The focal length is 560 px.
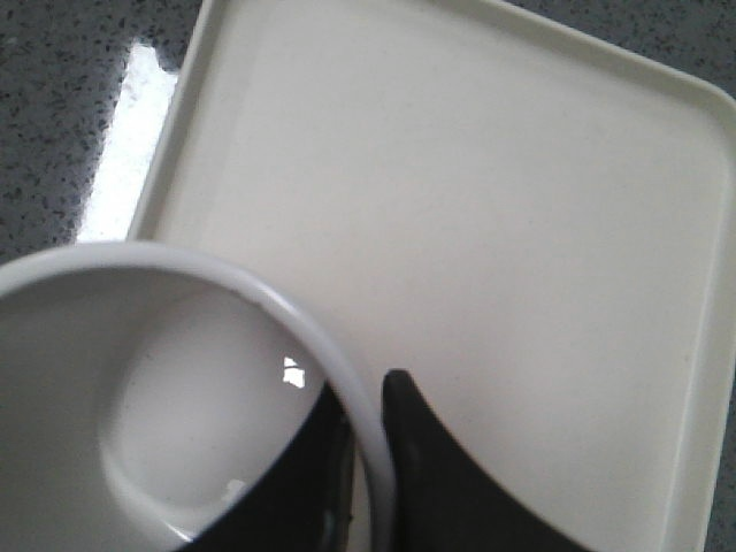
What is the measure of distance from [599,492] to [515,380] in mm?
54

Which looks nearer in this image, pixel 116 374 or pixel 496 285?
pixel 116 374

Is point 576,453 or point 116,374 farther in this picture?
point 576,453

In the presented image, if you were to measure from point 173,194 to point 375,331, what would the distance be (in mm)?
84

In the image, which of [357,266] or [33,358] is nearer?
[33,358]

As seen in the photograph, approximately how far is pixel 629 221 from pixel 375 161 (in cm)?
10.5

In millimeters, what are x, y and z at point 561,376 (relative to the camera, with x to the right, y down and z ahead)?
(75, 43, 216)

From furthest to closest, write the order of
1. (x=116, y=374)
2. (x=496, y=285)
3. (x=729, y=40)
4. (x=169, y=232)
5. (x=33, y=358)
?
(x=729, y=40) → (x=496, y=285) → (x=169, y=232) → (x=116, y=374) → (x=33, y=358)

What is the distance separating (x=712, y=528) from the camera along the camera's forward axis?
22.7cm

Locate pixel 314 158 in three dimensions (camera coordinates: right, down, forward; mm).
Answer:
(-18, -37, 202)

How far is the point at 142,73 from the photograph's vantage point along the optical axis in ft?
0.634

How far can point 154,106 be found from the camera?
193 mm

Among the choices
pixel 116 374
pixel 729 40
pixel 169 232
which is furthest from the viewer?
pixel 729 40

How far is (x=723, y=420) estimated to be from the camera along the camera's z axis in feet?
0.706

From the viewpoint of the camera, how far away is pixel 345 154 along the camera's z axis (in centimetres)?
20.5

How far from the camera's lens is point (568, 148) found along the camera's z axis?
224mm

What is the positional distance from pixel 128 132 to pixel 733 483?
267 millimetres

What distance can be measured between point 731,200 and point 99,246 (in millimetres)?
240

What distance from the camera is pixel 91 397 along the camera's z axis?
14.3cm

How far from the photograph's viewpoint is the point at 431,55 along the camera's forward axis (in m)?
0.214

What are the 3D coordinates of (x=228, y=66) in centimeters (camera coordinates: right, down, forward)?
(-4.7, -6.8, 19.8)

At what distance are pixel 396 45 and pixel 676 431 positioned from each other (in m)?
0.184

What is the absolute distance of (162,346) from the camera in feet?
0.494
